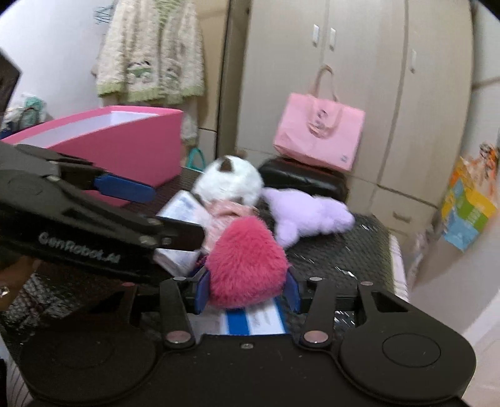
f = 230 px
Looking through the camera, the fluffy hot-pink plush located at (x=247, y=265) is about 12.5 centimetres away.
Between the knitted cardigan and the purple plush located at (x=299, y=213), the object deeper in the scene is the knitted cardigan.
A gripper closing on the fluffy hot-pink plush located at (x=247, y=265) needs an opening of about 4.5 centimetres.
